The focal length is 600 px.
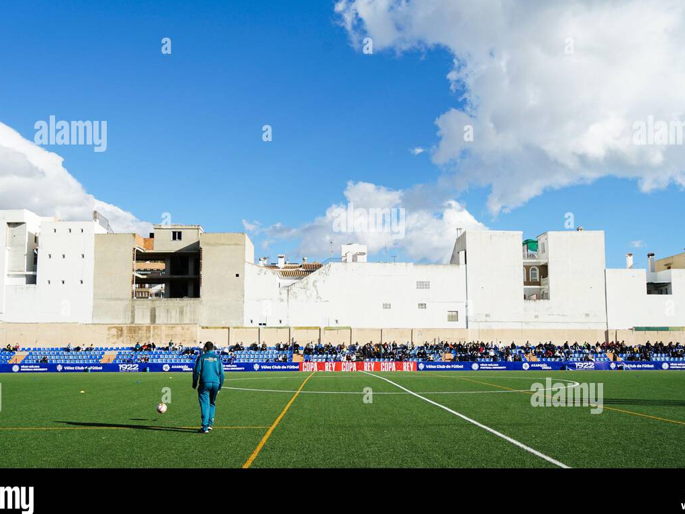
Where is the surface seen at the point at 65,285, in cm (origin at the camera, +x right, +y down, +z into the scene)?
(-3085, 314, 6796)

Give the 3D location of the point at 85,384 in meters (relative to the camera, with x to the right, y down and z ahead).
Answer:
(-11.87, 5.91, 28.20)

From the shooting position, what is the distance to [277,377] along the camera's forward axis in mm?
33803

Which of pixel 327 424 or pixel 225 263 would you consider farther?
pixel 225 263

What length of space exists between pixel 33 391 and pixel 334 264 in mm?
45916

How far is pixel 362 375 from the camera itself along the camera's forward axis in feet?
117

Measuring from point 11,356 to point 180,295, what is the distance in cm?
2856

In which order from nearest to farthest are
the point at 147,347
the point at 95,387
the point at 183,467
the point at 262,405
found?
the point at 183,467 → the point at 262,405 → the point at 95,387 → the point at 147,347

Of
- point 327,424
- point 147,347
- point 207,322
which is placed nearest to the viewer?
point 327,424

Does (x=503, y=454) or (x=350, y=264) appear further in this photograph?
(x=350, y=264)

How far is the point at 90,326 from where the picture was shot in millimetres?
63907

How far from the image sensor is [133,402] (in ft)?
62.4

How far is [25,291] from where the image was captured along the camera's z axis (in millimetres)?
68158

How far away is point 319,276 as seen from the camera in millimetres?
68199

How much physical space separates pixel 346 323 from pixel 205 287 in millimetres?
16530

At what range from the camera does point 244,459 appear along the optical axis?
9.32 meters

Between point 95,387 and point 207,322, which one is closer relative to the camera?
point 95,387

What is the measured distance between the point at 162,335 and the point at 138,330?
2.78 m

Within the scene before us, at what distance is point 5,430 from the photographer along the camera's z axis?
12.6m

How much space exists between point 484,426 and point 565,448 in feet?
9.98

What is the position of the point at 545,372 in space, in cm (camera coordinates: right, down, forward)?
(1373, 781, 3977)

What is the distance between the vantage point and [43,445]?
421 inches
